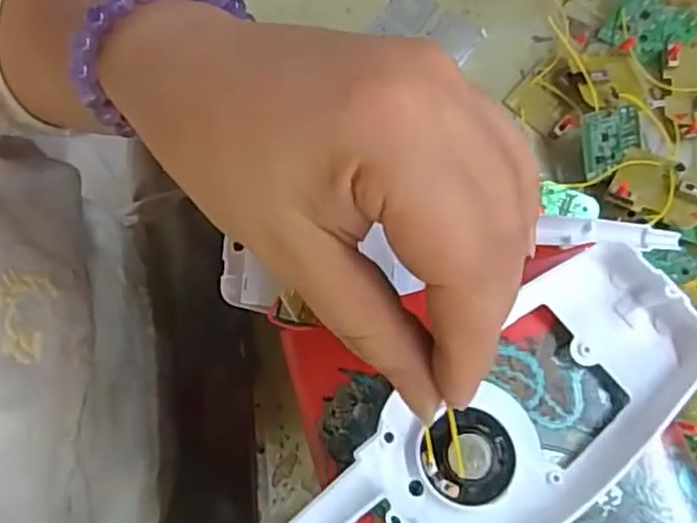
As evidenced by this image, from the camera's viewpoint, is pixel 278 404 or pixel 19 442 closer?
pixel 19 442

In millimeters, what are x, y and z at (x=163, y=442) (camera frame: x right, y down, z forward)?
(-109, 106, 377)

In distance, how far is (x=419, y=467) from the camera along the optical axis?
0.207 metres

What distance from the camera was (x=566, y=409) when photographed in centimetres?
22.2

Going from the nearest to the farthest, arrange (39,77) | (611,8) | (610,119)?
(39,77) → (610,119) → (611,8)

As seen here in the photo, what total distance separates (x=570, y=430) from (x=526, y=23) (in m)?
0.238

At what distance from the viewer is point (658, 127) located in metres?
0.345

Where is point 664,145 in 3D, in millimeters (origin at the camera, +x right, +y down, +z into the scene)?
(161, -61, 346)

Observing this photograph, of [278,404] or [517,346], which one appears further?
[278,404]

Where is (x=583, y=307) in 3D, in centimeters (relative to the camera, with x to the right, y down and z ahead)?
(7.7, 1.5, 22.4)

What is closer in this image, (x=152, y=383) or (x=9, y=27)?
(x=9, y=27)

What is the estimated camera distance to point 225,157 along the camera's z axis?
0.497 ft

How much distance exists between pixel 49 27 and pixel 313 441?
19.7 centimetres

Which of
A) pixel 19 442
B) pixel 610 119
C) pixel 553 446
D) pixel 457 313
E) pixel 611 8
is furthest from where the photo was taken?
pixel 611 8

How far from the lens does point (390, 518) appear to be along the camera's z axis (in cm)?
19.7

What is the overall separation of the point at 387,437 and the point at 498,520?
0.136 ft

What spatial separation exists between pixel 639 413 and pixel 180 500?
34.1cm

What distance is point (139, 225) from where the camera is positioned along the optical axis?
435 mm

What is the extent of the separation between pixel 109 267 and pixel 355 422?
215 mm

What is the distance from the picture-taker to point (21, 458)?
0.247 m

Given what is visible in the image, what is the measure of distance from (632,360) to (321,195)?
0.434 feet

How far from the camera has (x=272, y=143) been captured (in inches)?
5.58

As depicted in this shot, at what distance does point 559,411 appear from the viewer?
0.222 m
